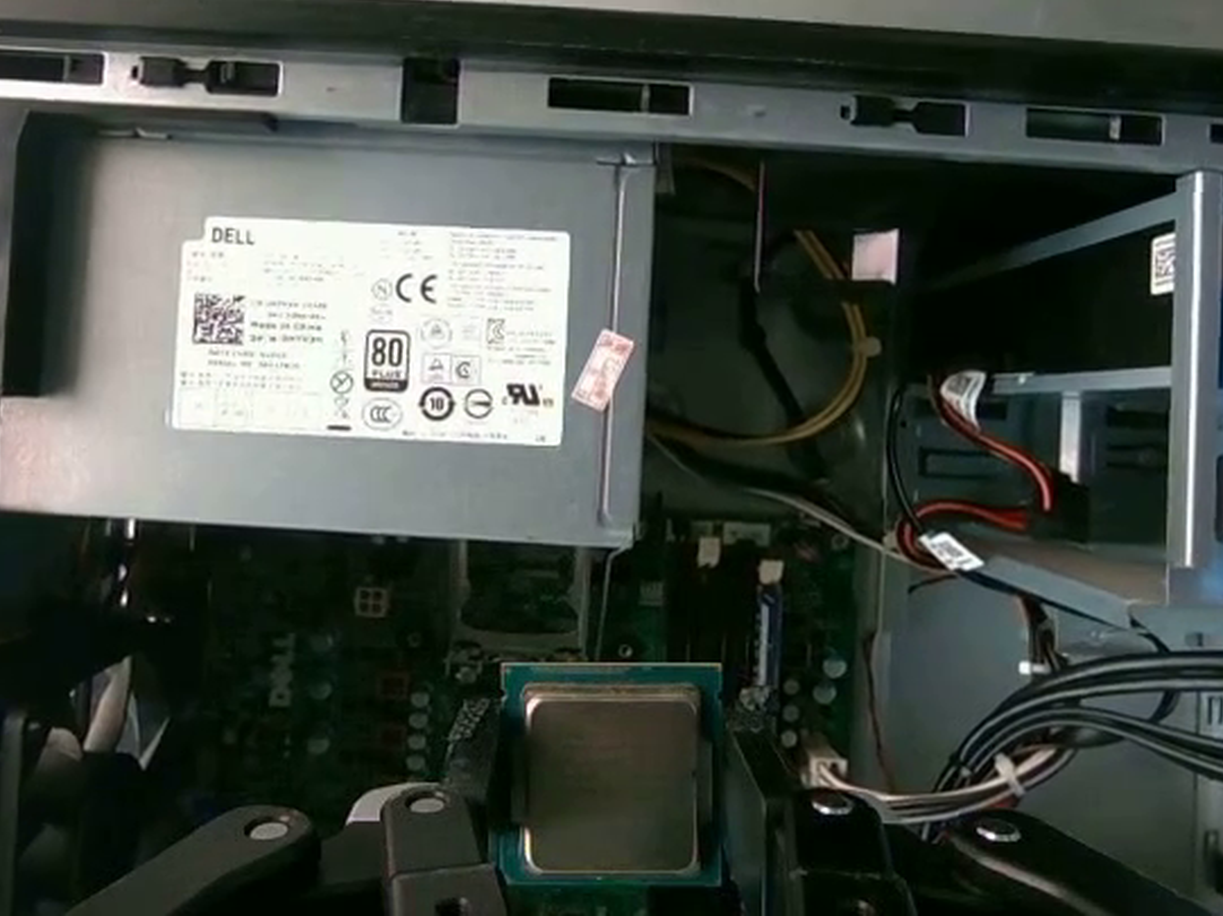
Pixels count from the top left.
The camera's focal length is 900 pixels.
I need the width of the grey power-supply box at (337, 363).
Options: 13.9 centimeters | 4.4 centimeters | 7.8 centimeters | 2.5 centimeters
7.8 centimeters
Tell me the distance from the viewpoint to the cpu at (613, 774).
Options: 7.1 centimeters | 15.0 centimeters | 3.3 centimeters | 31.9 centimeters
15.0 centimeters
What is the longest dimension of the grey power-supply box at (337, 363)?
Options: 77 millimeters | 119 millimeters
119 millimeters
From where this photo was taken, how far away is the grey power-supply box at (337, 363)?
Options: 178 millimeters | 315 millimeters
178 millimeters
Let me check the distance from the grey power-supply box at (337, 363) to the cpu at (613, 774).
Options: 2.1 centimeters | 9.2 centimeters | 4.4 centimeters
9.2 centimeters
